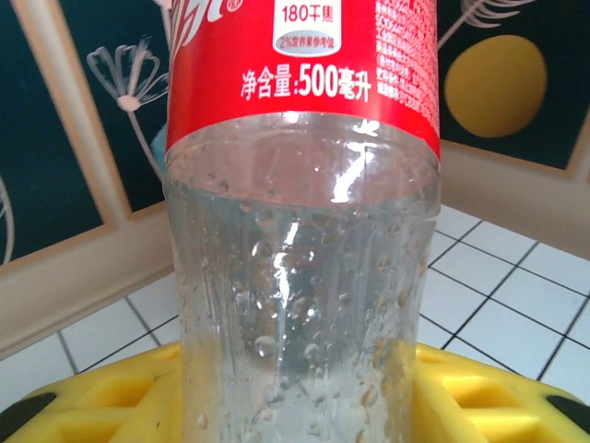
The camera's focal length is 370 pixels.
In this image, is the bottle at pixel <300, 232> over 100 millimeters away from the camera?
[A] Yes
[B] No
[B] No
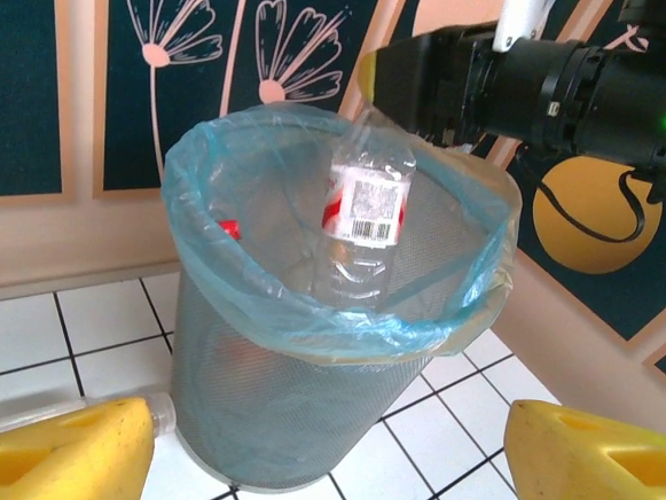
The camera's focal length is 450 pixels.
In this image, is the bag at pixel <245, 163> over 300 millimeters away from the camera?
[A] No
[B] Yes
[B] Yes
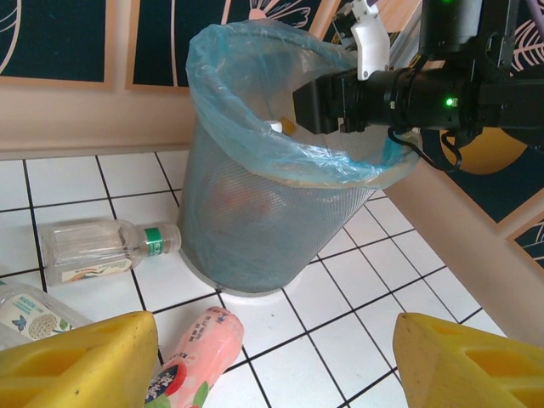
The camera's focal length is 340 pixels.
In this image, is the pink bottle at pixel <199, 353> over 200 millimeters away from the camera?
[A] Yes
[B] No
[A] Yes
